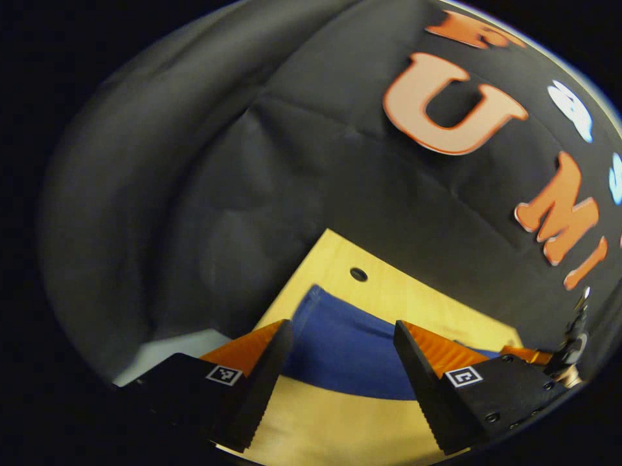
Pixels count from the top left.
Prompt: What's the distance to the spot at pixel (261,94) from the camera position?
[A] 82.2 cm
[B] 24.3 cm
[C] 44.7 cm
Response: [C] 44.7 cm

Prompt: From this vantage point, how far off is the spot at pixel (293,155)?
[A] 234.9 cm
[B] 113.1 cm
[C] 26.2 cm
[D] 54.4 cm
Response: [D] 54.4 cm

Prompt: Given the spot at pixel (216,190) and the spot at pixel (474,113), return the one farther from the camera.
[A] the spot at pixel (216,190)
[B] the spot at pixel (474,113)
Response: [A] the spot at pixel (216,190)

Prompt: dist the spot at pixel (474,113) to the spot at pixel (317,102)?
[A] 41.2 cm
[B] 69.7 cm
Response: [A] 41.2 cm

